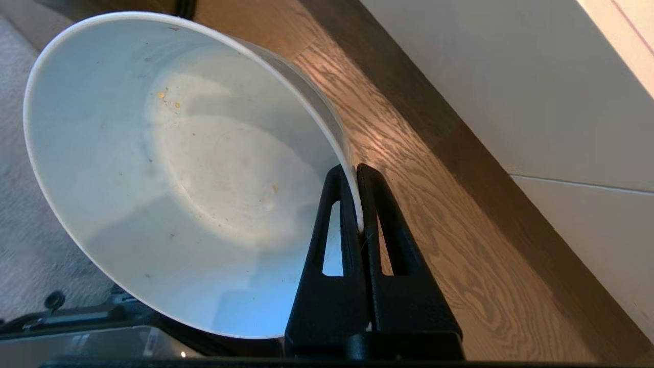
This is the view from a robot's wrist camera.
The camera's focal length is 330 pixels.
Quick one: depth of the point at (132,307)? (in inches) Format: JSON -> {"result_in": 20.9}
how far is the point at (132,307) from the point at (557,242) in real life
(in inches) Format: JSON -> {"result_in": 32.3}
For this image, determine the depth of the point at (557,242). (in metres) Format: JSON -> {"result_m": 0.685}
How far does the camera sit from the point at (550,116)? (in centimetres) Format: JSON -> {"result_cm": 35.1}
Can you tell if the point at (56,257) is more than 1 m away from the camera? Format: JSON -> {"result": false}
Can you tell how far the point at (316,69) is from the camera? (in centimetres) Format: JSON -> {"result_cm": 63.3}
